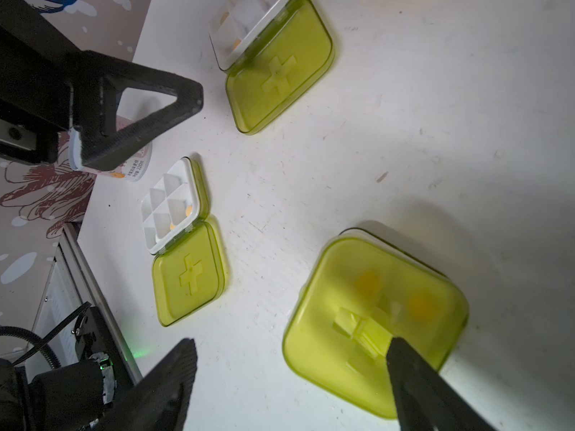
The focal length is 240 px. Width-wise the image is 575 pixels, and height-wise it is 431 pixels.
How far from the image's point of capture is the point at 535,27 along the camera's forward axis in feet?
0.379

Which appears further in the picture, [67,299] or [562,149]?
[67,299]

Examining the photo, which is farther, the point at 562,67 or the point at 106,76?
the point at 106,76

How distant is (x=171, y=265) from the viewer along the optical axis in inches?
10.17

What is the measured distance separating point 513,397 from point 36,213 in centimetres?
64.3

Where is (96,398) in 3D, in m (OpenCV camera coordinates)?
(-0.212, 0.189, 0.274)

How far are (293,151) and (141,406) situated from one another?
163 millimetres

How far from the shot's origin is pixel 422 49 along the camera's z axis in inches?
5.66

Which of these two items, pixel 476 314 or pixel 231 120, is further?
pixel 231 120

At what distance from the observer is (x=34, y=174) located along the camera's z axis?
16.20 inches

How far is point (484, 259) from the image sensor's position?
0.118 metres

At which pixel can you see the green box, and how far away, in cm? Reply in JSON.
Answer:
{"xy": [374, 321], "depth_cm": 12.4}

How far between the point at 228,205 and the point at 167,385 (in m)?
0.162

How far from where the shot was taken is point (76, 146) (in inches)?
6.00

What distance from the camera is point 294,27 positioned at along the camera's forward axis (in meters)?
0.199

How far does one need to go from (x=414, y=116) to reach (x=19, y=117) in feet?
0.706

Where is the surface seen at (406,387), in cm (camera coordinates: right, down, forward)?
(4.0, 5.4, 8.1)

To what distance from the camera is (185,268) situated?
0.247 metres
